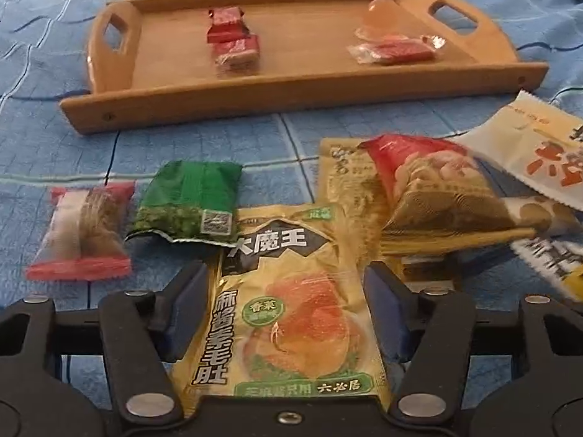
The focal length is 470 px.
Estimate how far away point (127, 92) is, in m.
0.285
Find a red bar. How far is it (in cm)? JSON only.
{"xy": [395, 53], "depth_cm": 37.8}
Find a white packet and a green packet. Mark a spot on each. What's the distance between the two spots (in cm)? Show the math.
White packet: at (547, 152), depth ≈ 22.4 cm
Green packet: at (194, 200), depth ≈ 21.2 cm
Difference across the image ≈ 18.6 cm
Depth difference = 22.4 − 21.2 = 1.2 cm
Straight-line distance = √(difference across the image² + depth difference²) = √(18.6² + 1.2²) = 18.6 cm
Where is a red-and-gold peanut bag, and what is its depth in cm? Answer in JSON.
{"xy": [428, 195], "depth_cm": 18.3}
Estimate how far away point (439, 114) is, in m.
0.318
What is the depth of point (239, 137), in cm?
28.9
